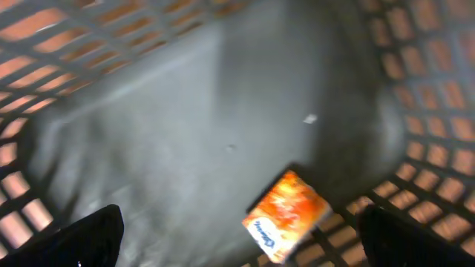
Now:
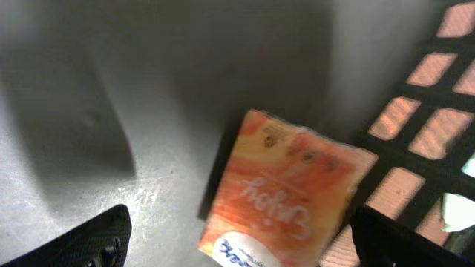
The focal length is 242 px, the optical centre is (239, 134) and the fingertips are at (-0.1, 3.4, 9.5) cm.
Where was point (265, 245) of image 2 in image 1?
[275, 226]
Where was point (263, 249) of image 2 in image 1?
[274, 227]
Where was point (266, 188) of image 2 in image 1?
[284, 203]
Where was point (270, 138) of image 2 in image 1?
[295, 184]
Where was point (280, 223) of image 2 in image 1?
[285, 218]
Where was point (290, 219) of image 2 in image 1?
[290, 218]
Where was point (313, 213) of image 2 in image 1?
[301, 219]
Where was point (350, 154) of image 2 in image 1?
[324, 202]
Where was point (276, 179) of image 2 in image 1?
[290, 200]
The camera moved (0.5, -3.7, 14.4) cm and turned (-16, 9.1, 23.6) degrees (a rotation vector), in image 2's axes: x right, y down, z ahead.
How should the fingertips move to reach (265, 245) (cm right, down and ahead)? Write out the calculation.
Same point in image 1: (275, 226)
Lens distortion: small
Corrected for the turn = (275, 226) rotated by (16, -9.1, -23.6) degrees = (254, 142)
Parallax in y = 142 - 245 = -103 px
Pixels from centre = 142 - 134 = 8 px
Depth = (focal length · move down - pixels from centre · move ahead) / parallax = (242 · (-3.7) - 8 · 14.4) / (-103) = (-895.4 - 115.2) / (-103) = -1010.6 / (-103) = 9.8 cm
Right of the camera = (x - centre x) · depth / focal length = (265 - 239) · 9.8 / 242 = 1.1 cm
Down from the camera = (y - centre y) · depth / focal length = (245 - 134) · 9.8 / 242 = 4.5 cm
From the fingertips = (right, down, depth) - fingertips = (1.1, 4.5, 9.8) - (-0.1, 3.4, 9.5) = (1.2, 1.1, 0.3) cm
Between the fingers? maybe
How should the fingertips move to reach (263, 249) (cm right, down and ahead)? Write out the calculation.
Same point in image 1: (274, 227)
Lens distortion: small
Corrected for the turn = (274, 227) rotated by (16, -9.1, -23.6) degrees = (254, 144)
Parallax in y = 144 - 249 = -105 px
Pixels from centre = 144 - 134 = 10 px
Depth = (focal length · move down - pixels from centre · move ahead) / parallax = (242 · (-3.7) - 10 · 14.4) / (-105) = (-895.4 - 144) / (-105) = -1039.4 / (-105) = 9.9 cm
Right of the camera = (x - centre x) · depth / focal length = (263 - 239) · 9.9 / 242 = 1.0 cm
Down from the camera = (y - centre y) · depth / focal length = (249 - 134) · 9.9 / 242 = 4.7 cm
From the fingertips = (right, down, depth) - fingertips = (1.0, 4.7, 9.9) - (-0.1, 3.4, 9.5) = (1.1, 1.3, 0.4) cm
Between the fingers? maybe
